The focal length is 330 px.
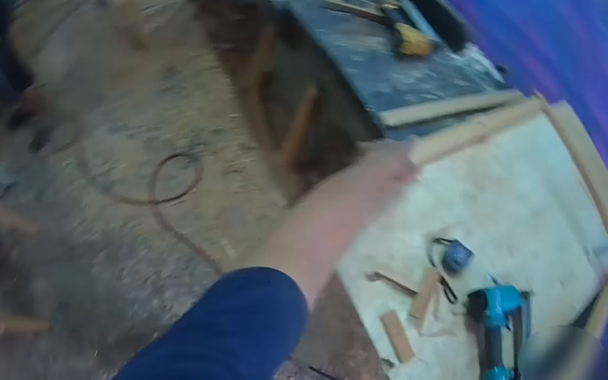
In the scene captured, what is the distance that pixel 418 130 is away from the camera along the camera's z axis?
673 mm

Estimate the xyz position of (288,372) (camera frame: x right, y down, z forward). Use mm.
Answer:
(-48, 732, 1194)

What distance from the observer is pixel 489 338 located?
48.7 centimetres

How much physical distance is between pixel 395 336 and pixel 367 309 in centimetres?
7.0

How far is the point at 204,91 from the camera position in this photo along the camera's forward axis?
5.380 ft

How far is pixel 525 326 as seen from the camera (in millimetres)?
504

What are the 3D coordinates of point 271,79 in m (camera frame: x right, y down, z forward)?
(-0.142, -0.529, 1.516)

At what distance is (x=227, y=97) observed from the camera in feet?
5.47

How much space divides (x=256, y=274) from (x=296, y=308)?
0.04 m

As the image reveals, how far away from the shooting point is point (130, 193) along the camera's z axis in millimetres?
1409

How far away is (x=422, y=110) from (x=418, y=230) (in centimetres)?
28.1

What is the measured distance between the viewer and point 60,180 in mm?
1361

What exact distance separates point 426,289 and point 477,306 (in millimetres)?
111

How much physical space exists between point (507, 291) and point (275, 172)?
111.5 centimetres

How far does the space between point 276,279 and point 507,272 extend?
542 mm

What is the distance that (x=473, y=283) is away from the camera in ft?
1.82

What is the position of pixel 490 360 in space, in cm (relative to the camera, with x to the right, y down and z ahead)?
(34.8, 28.9, 47.0)

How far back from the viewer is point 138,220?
1.38 meters
